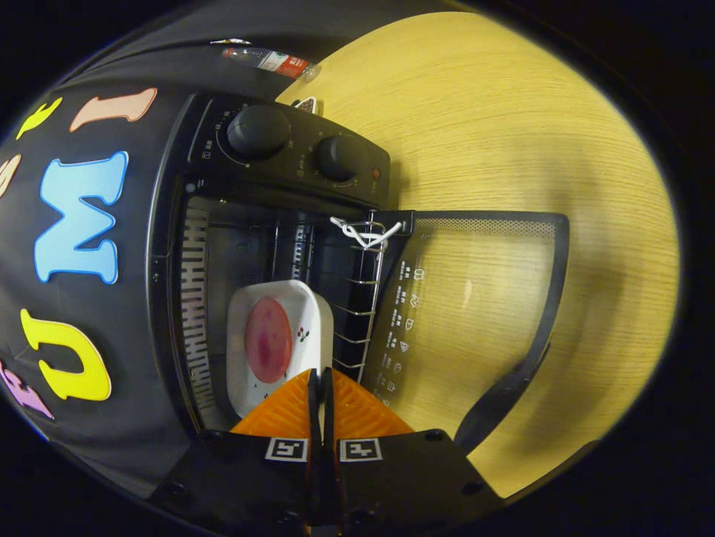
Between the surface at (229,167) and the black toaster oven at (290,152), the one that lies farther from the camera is the black toaster oven at (290,152).
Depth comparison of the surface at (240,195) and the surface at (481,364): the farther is the surface at (481,364).
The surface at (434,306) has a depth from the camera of 18.4 cm.
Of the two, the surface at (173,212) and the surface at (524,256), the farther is the surface at (524,256).
